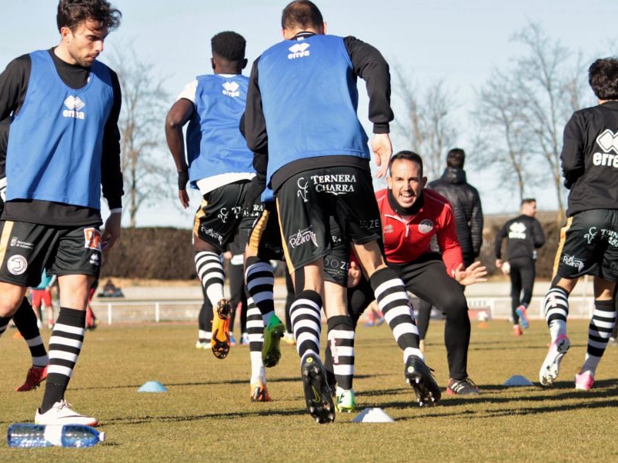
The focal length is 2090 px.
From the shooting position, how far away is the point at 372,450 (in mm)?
9225

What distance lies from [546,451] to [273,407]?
483 centimetres

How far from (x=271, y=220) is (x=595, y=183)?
2525mm

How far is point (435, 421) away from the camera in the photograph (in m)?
11.5

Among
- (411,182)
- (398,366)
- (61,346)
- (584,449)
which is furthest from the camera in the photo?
(398,366)

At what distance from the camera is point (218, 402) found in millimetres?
14324

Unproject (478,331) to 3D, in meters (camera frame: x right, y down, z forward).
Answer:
(3.32, 1.96, 40.93)

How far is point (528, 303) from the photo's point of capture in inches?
1465

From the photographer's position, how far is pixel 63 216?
10.8m

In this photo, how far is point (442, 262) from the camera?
51.9ft

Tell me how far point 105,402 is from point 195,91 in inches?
105

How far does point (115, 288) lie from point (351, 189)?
6952 centimetres

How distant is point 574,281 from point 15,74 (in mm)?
6260

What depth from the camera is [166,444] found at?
9.85 metres

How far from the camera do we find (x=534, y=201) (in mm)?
39382

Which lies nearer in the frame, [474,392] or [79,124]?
[79,124]

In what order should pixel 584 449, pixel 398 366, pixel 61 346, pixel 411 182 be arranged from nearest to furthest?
pixel 584 449, pixel 61 346, pixel 411 182, pixel 398 366

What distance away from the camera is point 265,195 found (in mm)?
13927

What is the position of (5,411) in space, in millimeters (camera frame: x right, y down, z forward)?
(-1921, 1139, 13256)

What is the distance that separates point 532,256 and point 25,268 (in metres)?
27.0

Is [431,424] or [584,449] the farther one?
[431,424]

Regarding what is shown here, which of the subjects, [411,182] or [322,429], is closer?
[322,429]

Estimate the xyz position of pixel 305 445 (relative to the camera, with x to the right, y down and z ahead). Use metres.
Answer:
(-0.01, 0.98, 9.59)
